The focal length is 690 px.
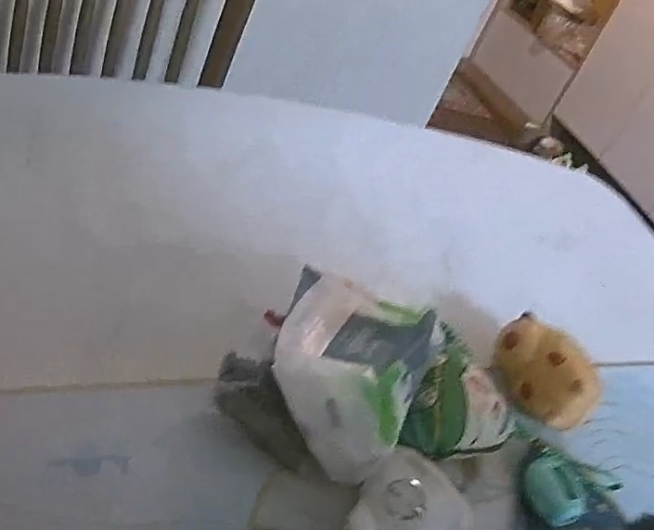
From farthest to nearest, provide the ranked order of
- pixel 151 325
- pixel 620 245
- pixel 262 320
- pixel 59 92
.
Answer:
pixel 620 245
pixel 59 92
pixel 262 320
pixel 151 325

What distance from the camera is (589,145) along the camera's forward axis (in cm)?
254.2

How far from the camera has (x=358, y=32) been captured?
4.308 ft

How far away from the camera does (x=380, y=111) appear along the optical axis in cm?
146.6

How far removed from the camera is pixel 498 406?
1.091 ft

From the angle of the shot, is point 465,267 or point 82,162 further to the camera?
point 465,267

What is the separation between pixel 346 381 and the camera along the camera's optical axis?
26.4cm

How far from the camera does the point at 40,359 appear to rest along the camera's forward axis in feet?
0.994

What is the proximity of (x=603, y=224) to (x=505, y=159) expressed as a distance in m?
0.116

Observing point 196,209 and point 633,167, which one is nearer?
point 196,209

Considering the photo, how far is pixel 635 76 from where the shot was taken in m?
2.333

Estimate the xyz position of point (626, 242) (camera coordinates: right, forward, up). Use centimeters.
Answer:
(29.5, 64.4, 3.2)

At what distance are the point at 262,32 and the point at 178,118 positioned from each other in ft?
2.641

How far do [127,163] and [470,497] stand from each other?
0.296m

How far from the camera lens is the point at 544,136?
2.637 metres

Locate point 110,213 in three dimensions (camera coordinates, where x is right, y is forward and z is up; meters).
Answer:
(-0.127, 0.399, 0.034)

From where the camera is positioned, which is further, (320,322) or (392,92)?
(392,92)

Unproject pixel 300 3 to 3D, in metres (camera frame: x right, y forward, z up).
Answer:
(-0.049, 1.221, 0.490)

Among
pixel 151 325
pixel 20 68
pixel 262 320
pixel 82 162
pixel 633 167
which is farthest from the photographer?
pixel 633 167

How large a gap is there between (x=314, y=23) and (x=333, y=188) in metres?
0.864

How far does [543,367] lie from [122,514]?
0.787 ft

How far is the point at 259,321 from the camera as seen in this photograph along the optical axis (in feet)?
1.223

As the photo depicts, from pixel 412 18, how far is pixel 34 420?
122.5cm
